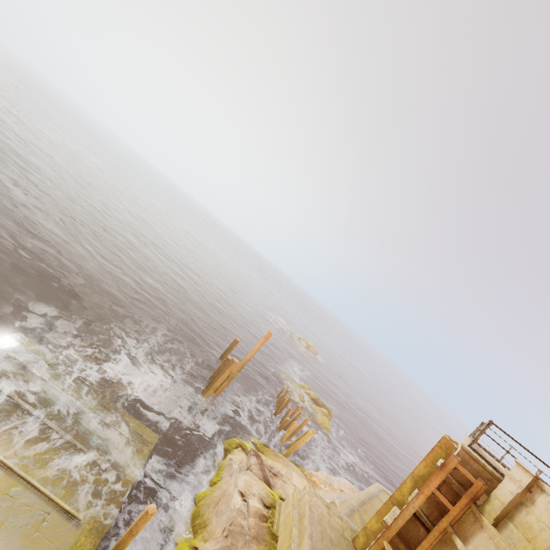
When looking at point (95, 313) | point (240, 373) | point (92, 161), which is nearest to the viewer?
point (95, 313)

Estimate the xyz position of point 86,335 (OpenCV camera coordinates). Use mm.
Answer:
(-10155, 3262, 14805)

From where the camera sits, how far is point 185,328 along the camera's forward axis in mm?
24125

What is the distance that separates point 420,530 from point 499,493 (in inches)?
91.7

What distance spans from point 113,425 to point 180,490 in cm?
369

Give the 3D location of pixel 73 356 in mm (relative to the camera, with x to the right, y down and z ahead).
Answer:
(-8931, 3599, 12188)

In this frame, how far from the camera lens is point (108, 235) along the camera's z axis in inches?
1214

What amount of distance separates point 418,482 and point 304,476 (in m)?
7.44

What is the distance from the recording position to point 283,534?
905 cm

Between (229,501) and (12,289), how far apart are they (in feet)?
47.2

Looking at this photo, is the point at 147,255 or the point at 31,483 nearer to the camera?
the point at 31,483

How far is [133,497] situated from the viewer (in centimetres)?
964

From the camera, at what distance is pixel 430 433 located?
261ft

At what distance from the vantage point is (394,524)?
753cm

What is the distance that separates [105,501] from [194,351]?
13.7 metres

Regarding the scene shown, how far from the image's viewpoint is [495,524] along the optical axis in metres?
6.32

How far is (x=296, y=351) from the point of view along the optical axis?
4606 centimetres

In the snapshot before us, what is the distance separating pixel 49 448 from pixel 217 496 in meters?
5.83

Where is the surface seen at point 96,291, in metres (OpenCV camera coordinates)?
(-12.44, 1.17, 19.19)

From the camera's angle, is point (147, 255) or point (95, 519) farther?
point (147, 255)

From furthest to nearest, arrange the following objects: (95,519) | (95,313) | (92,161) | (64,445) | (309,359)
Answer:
(92,161)
(309,359)
(95,313)
(64,445)
(95,519)

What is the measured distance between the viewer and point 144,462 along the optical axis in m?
10.0

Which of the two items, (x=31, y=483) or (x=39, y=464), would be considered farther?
(x=39, y=464)
